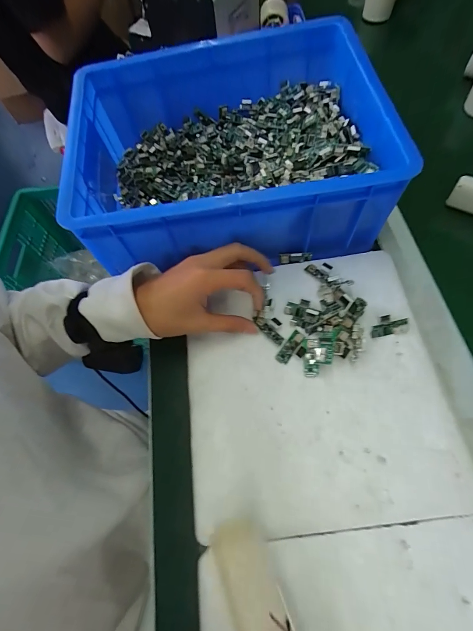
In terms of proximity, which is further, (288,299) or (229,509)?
(288,299)

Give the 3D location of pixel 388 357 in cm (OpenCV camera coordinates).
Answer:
(15.5, 4.3, 31.9)

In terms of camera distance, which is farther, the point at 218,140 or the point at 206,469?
the point at 218,140

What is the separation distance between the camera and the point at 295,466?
287mm

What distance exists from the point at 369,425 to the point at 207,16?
1.752ft

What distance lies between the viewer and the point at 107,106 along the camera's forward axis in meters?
0.415

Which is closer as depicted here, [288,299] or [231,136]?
[288,299]

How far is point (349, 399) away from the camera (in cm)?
30.4

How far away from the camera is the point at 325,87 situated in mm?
391

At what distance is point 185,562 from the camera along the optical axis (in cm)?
31.9

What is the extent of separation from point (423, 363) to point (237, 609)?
26.7 cm

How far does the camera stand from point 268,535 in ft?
0.877

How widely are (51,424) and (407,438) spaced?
340mm

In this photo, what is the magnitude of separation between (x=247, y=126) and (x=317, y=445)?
407 millimetres

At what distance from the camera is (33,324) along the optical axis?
316 mm

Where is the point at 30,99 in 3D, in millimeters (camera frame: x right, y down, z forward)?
(-677, -712, 1026)

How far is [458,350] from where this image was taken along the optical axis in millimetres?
329

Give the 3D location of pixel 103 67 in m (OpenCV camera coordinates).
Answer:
(-0.163, -0.303, 0.381)

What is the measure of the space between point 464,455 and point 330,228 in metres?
0.250

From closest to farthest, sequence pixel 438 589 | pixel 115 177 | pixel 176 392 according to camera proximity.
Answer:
pixel 438 589 < pixel 176 392 < pixel 115 177

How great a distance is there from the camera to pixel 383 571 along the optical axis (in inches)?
9.93

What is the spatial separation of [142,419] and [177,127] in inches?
16.54

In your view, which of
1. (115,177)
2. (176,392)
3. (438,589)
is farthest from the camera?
(115,177)
